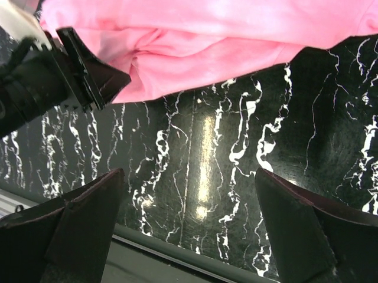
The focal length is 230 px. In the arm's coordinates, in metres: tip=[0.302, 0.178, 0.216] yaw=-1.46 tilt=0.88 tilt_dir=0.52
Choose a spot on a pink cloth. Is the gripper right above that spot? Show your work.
Pink cloth: pixel (207, 35)
Going straight down, the gripper lands at: (251, 145)
Error right in the image ≈ -0.055 m
Error up in the image ≈ 0.153 m
Image right, in the arm's axes = (cos(yaw), sin(yaw)) = (cos(-1.46), sin(-1.46)) = (0.111, -0.994)
Image up, in the arm's axes = (-sin(yaw), cos(yaw)) = (0.994, 0.111)
Move = error right * image right + error up * image up = -0.055 * (0.111, -0.994) + 0.153 * (0.994, 0.111) = (0.146, 0.072) m
Target = tip + move = (0.302, 0.178) + (0.146, 0.072) = (0.448, 0.250) m
Length of the move = sqrt(0.146^2 + 0.072^2) = 0.163 m
Lined up (within 0.02 m)? 0.163 >= 0.02, so no
